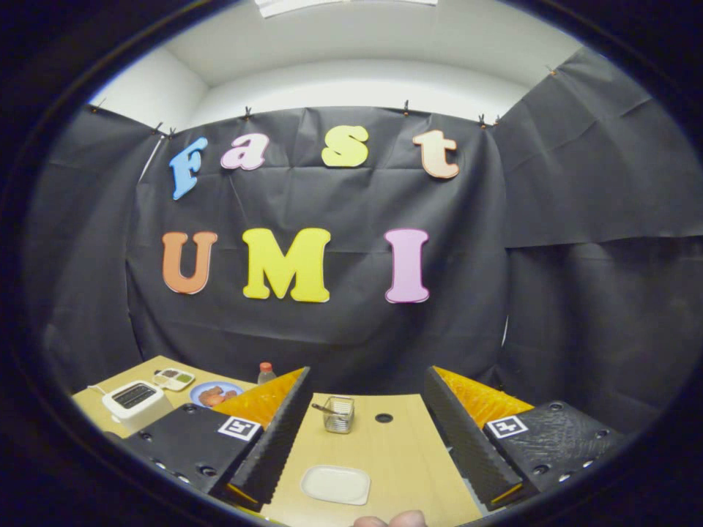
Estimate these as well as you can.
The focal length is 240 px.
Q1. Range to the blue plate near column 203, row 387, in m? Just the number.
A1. 0.602

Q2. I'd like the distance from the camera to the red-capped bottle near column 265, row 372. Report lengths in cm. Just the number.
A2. 53.6

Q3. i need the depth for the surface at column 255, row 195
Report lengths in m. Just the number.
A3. 0.895

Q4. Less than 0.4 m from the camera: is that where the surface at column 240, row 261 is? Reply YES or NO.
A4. NO

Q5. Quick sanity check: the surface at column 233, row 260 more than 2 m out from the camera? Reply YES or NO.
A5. NO

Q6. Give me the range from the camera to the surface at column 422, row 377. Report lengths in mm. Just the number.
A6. 848

